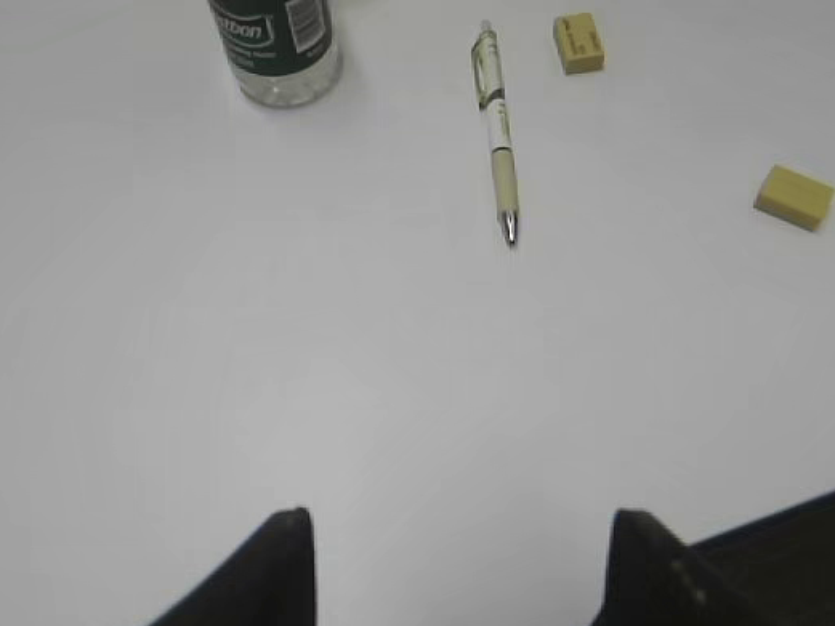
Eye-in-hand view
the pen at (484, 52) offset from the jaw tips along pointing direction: 36.3 centimeters
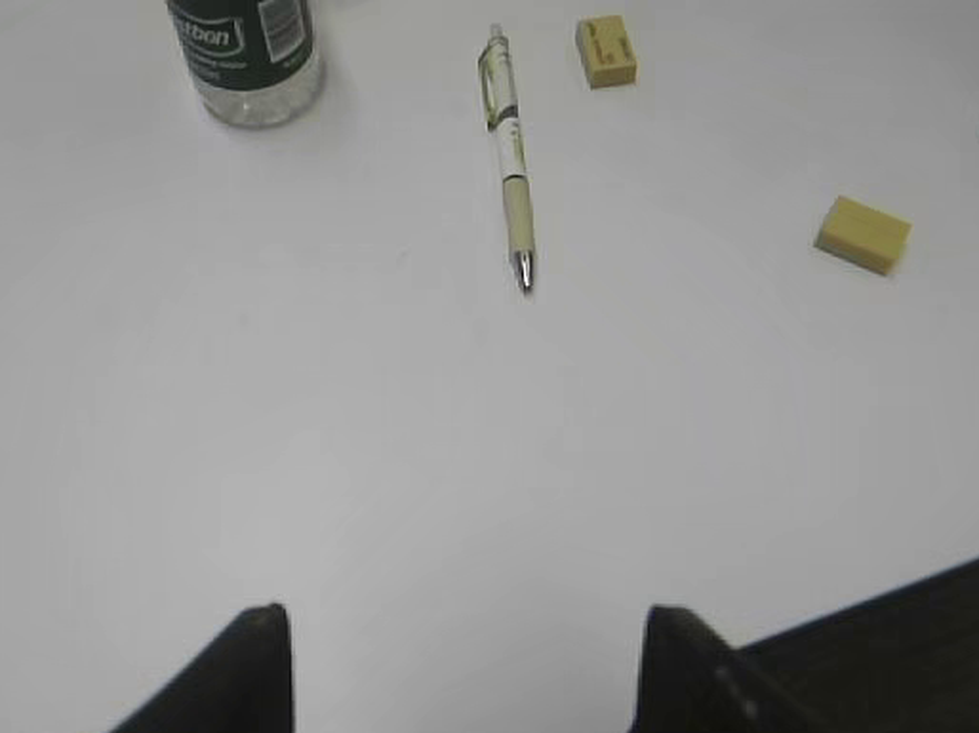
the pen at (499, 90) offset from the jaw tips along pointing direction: 35.2 centimeters
